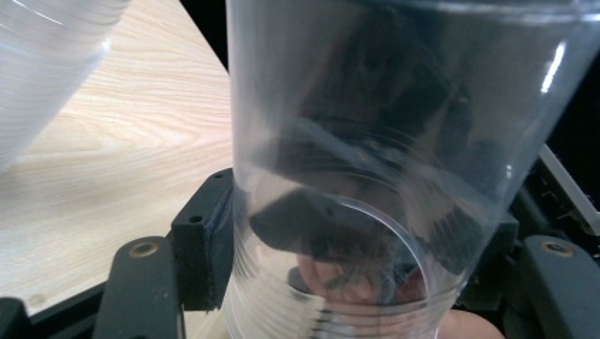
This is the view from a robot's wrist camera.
Can you tell how far the surface at [169, 113] is from the camera?
[a] 0.320 metres [b] 0.163 metres
[a] 0.320 metres
How far is the surface at [300, 219] from where the picture was taken?
[a] 0.032 metres [b] 0.147 metres [c] 0.069 metres
[c] 0.069 metres
Give the depth of the cup at [354, 175] relative to the camera.
[a] 0.029 metres [b] 0.064 metres [c] 0.014 metres
[b] 0.064 metres
depth from camera for the surface at [354, 301]
[a] 0.018 metres [b] 0.036 metres [c] 0.009 metres [d] 0.072 metres
[d] 0.072 metres
